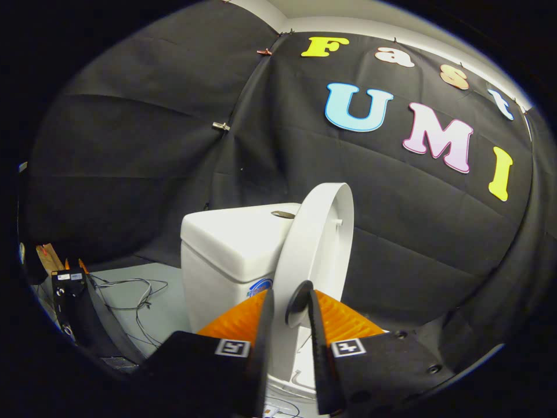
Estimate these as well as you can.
Input: What is the depth value of the spot at pixel (x=292, y=234)? (in meters) Round it. Tell me briefly.
Output: It's roughly 0.16 m from the lens.
Input: what depth is the spot at pixel (x=287, y=87) at
(in meters) Round it. Tell me briefly.
Output: It's 0.84 m away.
Input: Distance, the spot at pixel (x=287, y=87) to the spot at pixel (x=167, y=212)? (in meters) Round it. Tell me briefly.
Output: Estimated: 0.98 m.
